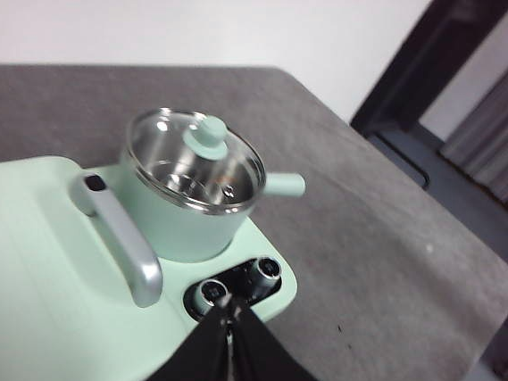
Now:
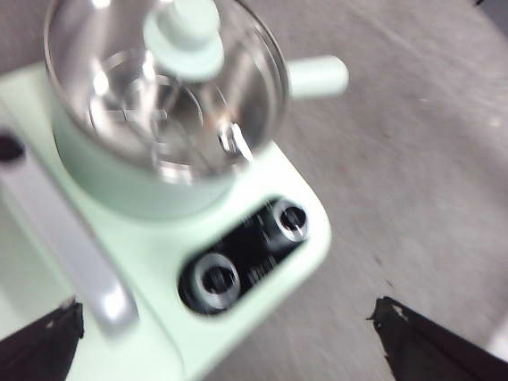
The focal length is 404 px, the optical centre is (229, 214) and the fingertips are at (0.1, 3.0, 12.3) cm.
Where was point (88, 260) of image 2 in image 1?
[138, 244]
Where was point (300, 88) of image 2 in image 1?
[273, 187]
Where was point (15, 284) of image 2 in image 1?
[84, 267]
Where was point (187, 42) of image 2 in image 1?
[208, 140]
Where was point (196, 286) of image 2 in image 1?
[197, 296]
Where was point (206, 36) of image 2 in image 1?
[219, 138]
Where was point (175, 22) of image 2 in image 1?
[203, 129]
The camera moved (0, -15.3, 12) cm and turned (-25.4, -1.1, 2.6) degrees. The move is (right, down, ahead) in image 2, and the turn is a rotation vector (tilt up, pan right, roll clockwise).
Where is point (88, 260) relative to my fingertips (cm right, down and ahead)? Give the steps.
Match in image 1: (138, 244)
Lens distortion: small
With the camera's turn undone = (138, 244) rotated by (25.4, 1.1, -2.6) degrees = (138, 62)
Disparity in y = 62 - 260 = -198 px
Pixels from centre = 62 - 214 = -152 px
Depth = (focal length * move down - pixels from centre * move ahead) / disparity = (404 * (-15.3) - (-152) * 12) / (-198) = (-6181.2 - (-1824)) / (-198) = -4357.2 / (-198) = 22.0 cm
Right of the camera = (x - centre x) * depth / focal length = (88 - 229) * 22.0 / 404 = -7.7 cm
Down from the camera = (y - centre y) * depth / focal length = (260 - 214) * 22.0 / 404 = 2.5 cm
Offset = (right, down, depth) - fingertips = (-7.7, 2.5, 22.0) - (0.1, 3.0, 12.3) = (-7.8, -0.5, 9.7) cm
If I closed now, would that point be between the fingertips? no
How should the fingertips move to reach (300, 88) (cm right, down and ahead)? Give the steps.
Match in image 1: (273, 187)
Lens distortion: small
With the camera's turn undone = (273, 187) rotated by (25.4, 1.1, -2.6) degrees = (282, -15)
Disparity in y = -15 - 88 = -103 px
Pixels from centre = -15 - 214 = -229 px
Depth = (focal length * move down - pixels from centre * move ahead) / disparity = (404 * (-15.3) - (-229) * 12) / (-103) = (-6181.2 - (-2748)) / (-103) = -3433.2 / (-103) = 33.3 cm
Right of the camera = (x - centre x) * depth / focal length = (300 - 229) * 33.3 / 404 = 5.9 cm
Down from the camera = (y - centre y) * depth / focal length = (88 - 214) * 33.3 / 404 = -10.4 cm
Offset = (right, down, depth) - fingertips = (5.9, -10.4, 33.3) - (0.1, 3.0, 12.3) = (5.8, -13.4, 21.0) cm
If I closed now, would that point be between the fingertips? no
